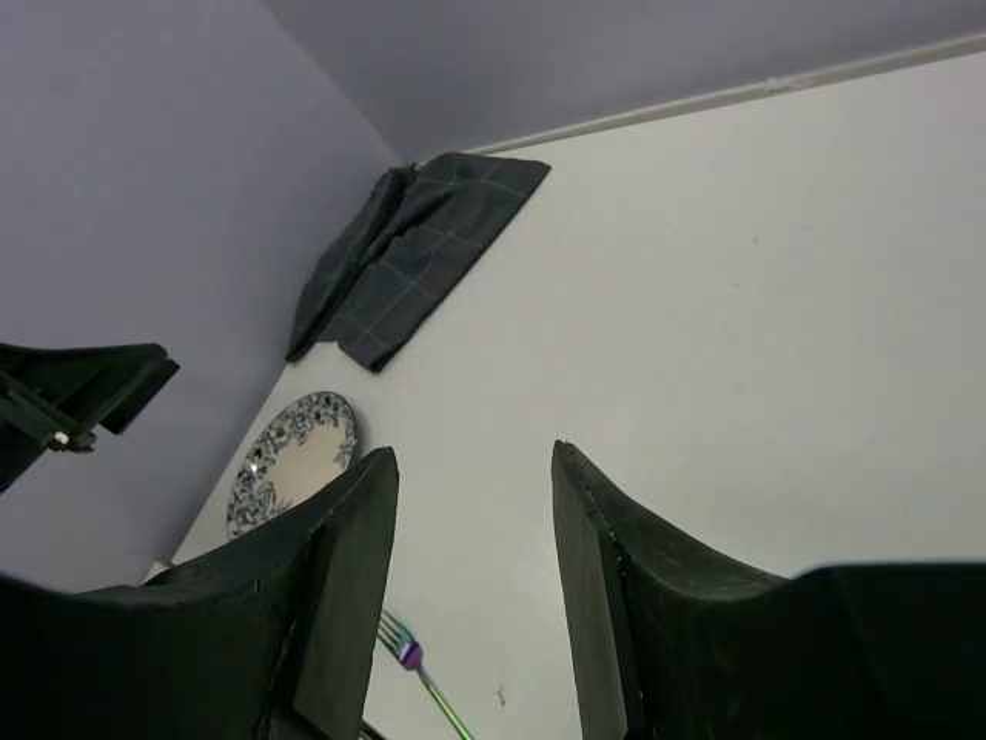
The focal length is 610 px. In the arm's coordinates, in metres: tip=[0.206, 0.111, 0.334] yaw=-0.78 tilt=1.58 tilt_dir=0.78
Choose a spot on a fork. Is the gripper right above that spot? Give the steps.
Fork: pixel (395, 635)
Going straight down, the gripper lands at: (788, 702)
Error right in the image ≈ -0.305 m
Error up in the image ≈ 0.092 m
Image right, in the arm's axes = (cos(yaw), sin(yaw)) = (cos(-0.78), sin(-0.78)) = (0.711, -0.703)
Image up, in the arm's axes = (-sin(yaw), cos(yaw)) = (0.703, 0.711)
Move = error right * image right + error up * image up = -0.305 * (0.711, -0.703) + 0.092 * (0.703, 0.711) = (-0.152, 0.280) m
New position = tip + move = (0.206, 0.111) + (-0.152, 0.280) = (0.054, 0.391) m
Length of the move = sqrt((-0.152)^2 + 0.280^2) = 0.319 m
Lined up (within 0.02 m)? 0.319 >= 0.02, so no
